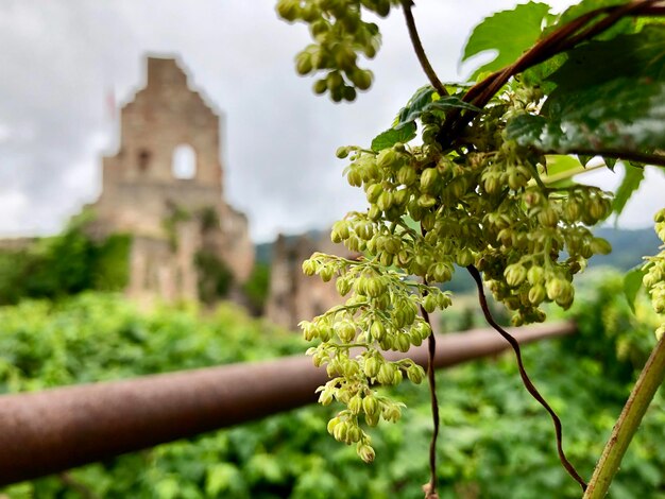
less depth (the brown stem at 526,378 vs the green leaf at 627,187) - The brown stem.
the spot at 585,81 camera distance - 36.9 cm.
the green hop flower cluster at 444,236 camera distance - 39.2 cm.
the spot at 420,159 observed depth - 39.1 cm.
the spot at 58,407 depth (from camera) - 66.5 cm.
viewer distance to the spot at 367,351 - 40.1 cm.
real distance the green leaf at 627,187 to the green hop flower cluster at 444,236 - 15.8 cm.
